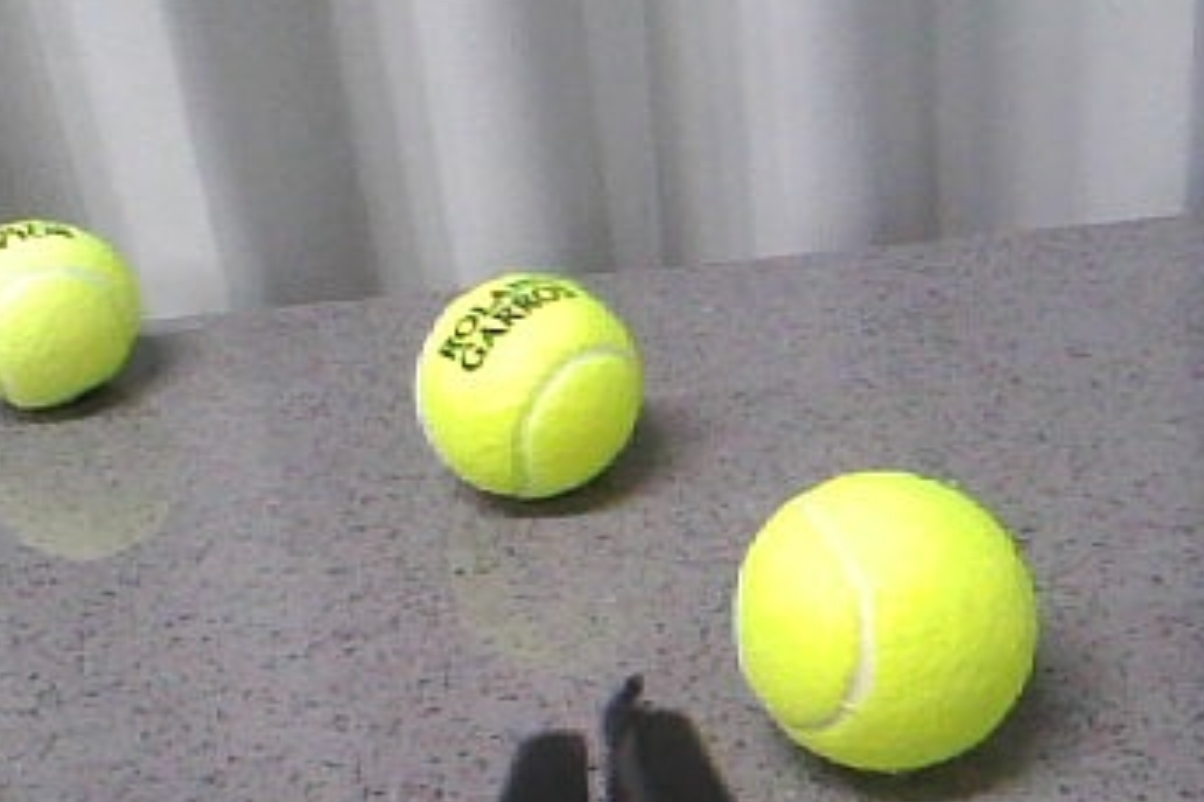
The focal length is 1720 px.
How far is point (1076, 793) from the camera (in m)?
0.38
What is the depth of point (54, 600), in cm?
50.6
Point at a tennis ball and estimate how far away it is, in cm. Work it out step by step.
Position in the image: (887, 611)
Endpoints: (736, 621), (1034, 621)
Span in pixels = 1034 − 736 = 298 px
Real span ≈ 6.5 cm
Depth = focal length × real span ÷ span in pixels = 1720 × 6.5 ÷ 298 = 37.5 cm
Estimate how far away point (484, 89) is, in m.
0.67
